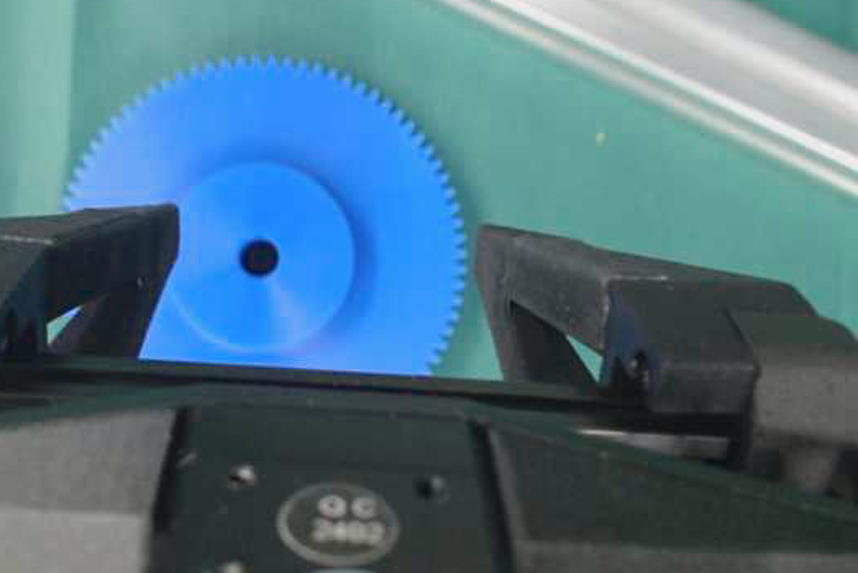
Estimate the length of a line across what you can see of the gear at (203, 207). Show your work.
Physical size ≈ 10.8 cm
Endpoints: (64, 200), (462, 222)
Apparent size = √((462 - 64)² + (222 - 200)²) = 399 px
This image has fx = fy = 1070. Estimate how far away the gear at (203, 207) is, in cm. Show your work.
Depth = focal length × physical size / apparent size = 1070 × 10.8 / 399 = 29.0 cm
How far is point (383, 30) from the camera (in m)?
0.29
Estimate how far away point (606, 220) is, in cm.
29.0
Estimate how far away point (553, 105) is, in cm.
28.9
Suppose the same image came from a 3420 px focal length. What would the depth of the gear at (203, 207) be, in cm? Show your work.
Depth = focal length × physical size / apparent size = 3420 × 10.8 / 399 = 92.6 cm
